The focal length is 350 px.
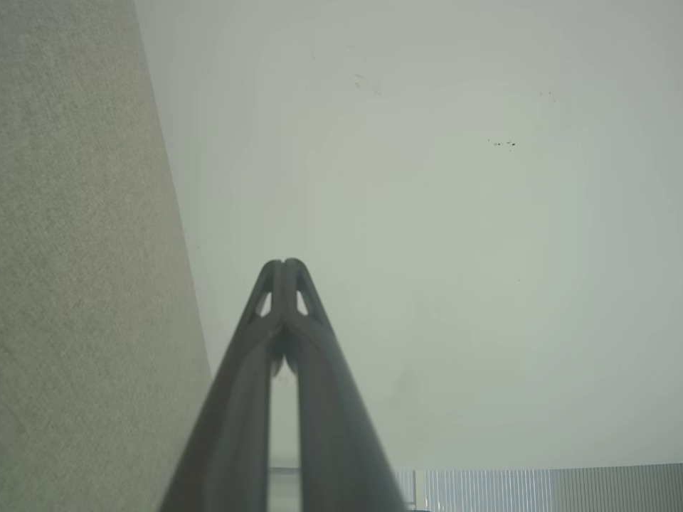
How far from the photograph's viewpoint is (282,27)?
47.2 centimetres

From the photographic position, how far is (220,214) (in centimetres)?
63.0

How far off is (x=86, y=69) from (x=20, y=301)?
6.14 inches

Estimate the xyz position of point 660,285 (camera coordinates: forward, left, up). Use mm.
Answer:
(853, -718, -66)

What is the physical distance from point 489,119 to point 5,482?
2.257 feet

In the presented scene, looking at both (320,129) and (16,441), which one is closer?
(16,441)

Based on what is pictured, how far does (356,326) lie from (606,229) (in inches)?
21.48

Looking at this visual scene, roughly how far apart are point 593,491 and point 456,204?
1106 millimetres

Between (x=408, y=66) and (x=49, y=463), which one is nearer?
(x=49, y=463)

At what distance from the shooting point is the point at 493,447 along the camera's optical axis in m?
1.070

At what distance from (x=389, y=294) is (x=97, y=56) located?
2.222 ft

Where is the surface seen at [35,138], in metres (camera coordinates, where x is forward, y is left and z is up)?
(0.161, 0.162, 0.063)

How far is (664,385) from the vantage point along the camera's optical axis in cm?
97.2

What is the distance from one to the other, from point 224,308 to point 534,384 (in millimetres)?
854

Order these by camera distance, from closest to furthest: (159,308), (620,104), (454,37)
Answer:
(159,308) → (454,37) → (620,104)

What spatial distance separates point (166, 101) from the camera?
1.654 ft

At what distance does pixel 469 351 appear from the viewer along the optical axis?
922 millimetres

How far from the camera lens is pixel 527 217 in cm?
71.0

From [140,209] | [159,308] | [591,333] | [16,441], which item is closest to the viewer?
[16,441]

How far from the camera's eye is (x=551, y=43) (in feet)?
1.748

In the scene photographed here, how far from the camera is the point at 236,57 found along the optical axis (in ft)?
1.592

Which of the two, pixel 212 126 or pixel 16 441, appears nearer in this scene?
pixel 16 441

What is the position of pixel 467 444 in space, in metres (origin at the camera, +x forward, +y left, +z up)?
(1.063, -0.359, -0.545)
